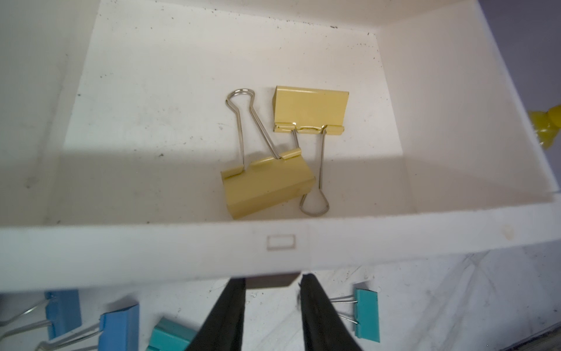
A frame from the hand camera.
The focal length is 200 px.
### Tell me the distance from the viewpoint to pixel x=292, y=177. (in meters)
Its depth is about 0.110m.

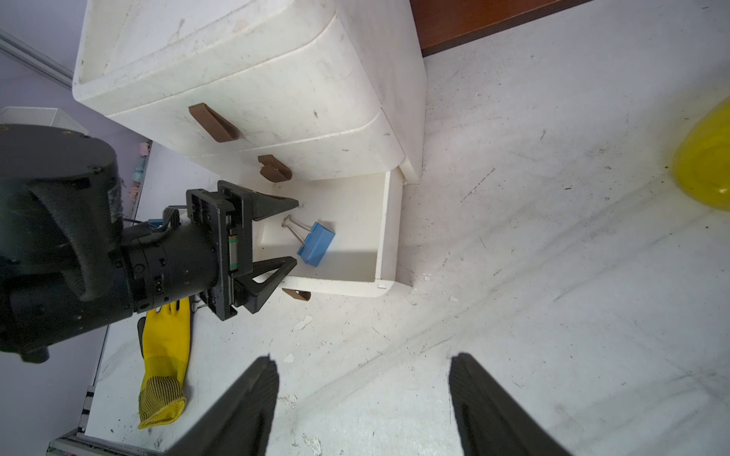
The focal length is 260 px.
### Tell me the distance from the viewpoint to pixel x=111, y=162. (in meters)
Its depth is about 0.135m.

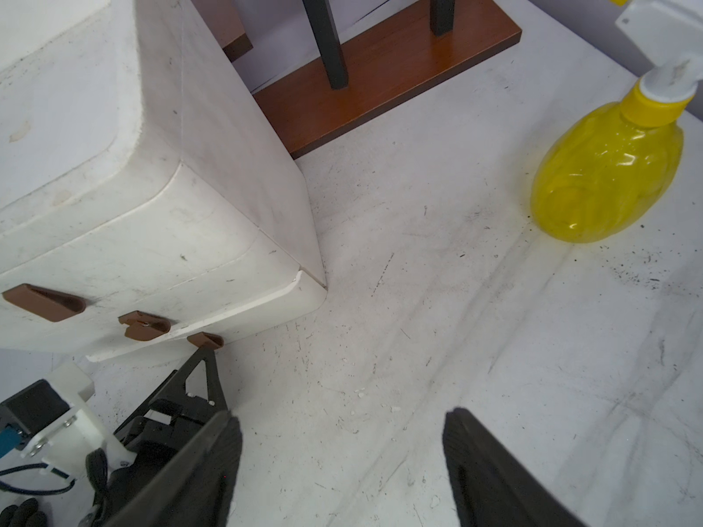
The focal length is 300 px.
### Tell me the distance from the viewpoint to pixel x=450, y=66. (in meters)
Its depth is about 0.402m.

